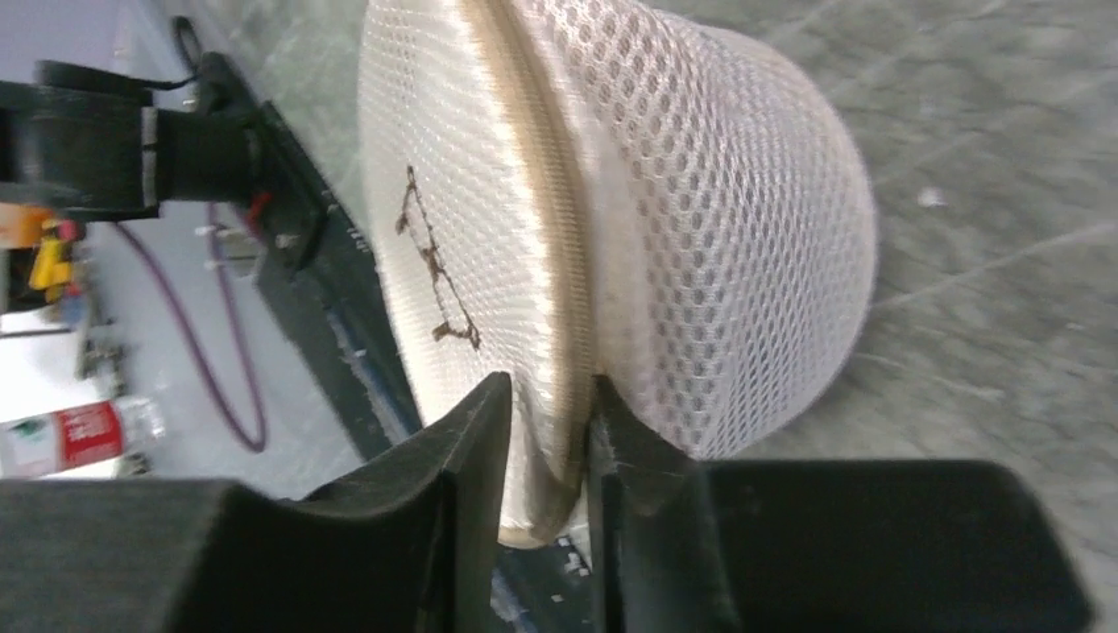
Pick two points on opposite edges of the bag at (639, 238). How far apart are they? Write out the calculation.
Physical span ~ 17.1 cm
Endpoints: (383, 286), (872, 196)
Span in pixels = sqrt((872 - 383)**2 + (286 - 196)**2) = 497 px
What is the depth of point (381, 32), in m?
0.163
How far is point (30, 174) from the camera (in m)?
0.316
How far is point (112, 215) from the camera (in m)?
0.347
